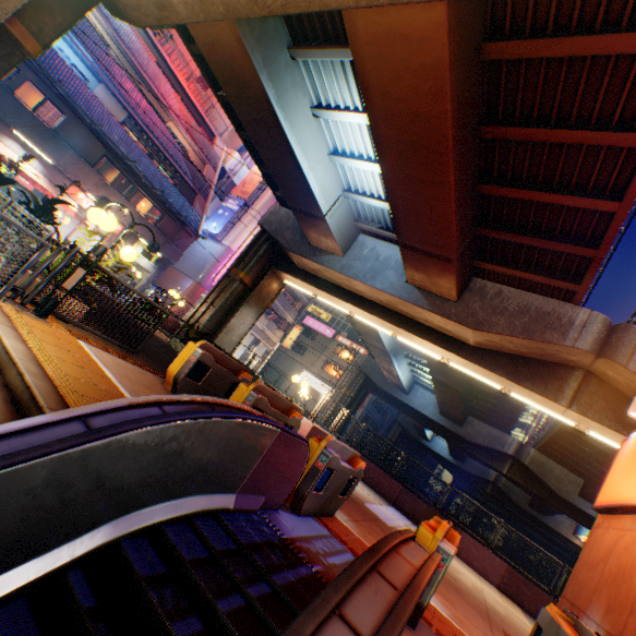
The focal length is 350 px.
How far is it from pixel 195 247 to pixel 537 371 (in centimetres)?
3128

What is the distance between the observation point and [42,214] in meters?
8.73

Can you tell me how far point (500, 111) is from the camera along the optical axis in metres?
7.96

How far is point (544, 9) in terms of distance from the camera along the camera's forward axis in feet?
20.4

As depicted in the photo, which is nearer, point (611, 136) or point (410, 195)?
point (611, 136)

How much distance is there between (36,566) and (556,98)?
33.8ft

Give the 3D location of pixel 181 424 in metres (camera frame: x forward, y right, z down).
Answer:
(2.77, -1.08, 0.85)

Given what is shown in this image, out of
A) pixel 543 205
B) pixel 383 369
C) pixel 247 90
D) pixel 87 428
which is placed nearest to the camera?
pixel 87 428

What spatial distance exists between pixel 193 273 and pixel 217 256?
2734mm

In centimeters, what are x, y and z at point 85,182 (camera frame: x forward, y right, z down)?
(2178, -1444, -840)

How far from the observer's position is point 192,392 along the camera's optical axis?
24.2 ft

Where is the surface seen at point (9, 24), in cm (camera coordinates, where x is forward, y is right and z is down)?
(895, -785, -746)

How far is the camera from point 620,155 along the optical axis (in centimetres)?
741

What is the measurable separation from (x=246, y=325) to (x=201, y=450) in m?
16.6

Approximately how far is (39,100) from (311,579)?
27.4m

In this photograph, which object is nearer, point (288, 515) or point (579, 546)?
point (288, 515)

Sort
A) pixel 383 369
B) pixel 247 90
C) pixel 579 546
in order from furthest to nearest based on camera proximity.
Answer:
1. pixel 579 546
2. pixel 383 369
3. pixel 247 90

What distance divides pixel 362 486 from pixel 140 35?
34568 mm

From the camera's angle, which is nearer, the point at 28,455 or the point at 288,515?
the point at 28,455

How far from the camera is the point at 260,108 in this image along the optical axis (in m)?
10.6

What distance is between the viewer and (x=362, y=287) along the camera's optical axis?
15.3 metres

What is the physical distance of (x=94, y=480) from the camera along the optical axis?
2361 mm

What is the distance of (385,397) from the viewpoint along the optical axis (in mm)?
35924
